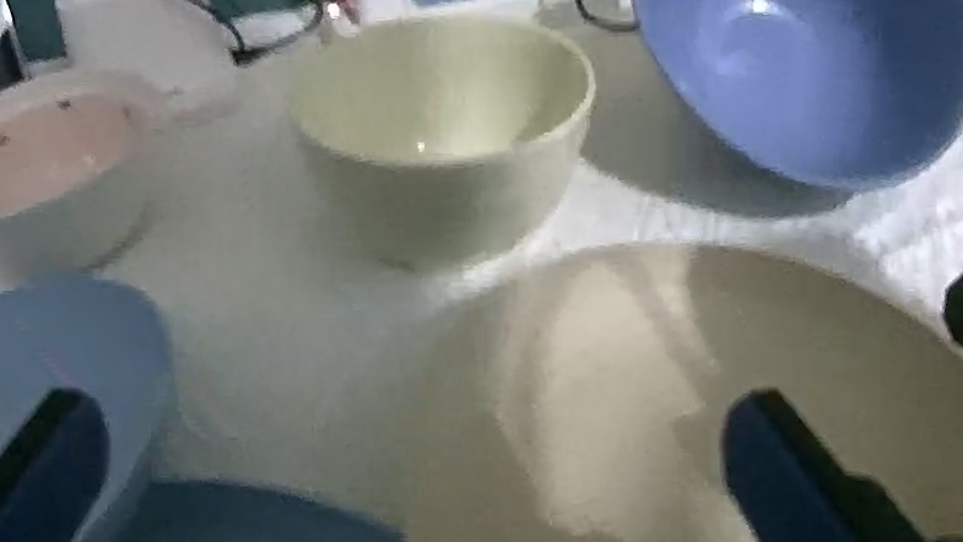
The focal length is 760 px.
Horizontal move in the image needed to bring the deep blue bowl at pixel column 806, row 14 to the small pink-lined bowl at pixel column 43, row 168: left.
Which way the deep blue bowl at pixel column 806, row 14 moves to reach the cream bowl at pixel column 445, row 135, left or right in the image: left.
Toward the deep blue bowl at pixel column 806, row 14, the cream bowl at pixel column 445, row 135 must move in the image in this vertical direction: up.
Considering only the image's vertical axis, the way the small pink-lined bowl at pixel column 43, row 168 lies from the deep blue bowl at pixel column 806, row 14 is down.
